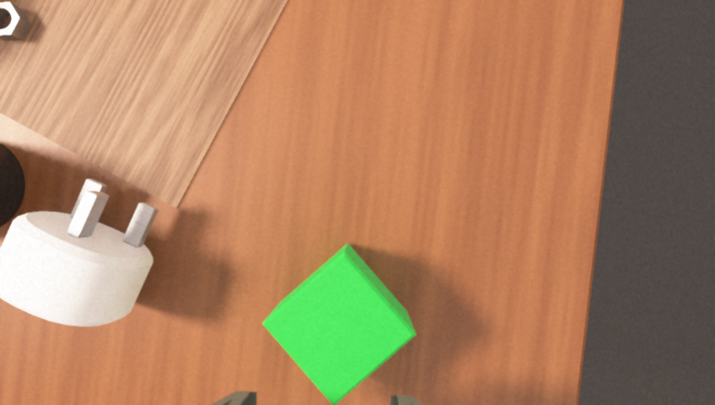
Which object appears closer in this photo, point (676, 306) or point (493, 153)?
point (493, 153)

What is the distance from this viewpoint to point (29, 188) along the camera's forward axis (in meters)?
0.19

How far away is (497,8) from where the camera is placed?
190mm

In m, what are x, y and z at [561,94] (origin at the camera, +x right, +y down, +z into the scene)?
(0.083, -0.044, 0.189)

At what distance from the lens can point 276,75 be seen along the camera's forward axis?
0.19 metres

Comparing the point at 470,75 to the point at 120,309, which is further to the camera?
the point at 470,75

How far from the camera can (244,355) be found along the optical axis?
19.0cm

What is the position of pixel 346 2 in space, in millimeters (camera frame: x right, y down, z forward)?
(-5, -82, 190)

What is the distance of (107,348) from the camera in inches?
7.52

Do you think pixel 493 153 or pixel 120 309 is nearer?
pixel 120 309

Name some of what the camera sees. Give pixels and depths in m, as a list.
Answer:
- plug (76, 261): 0.149 m
- cube (341, 324): 0.154 m
- nut (16, 24): 0.184 m

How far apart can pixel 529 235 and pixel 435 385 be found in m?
0.07

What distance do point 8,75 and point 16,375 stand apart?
0.12 m

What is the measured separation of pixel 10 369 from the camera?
0.19m

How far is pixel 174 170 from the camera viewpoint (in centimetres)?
19.0

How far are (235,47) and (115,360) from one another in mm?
137

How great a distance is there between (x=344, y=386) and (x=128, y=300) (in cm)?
8.4

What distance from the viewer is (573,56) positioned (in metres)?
0.19
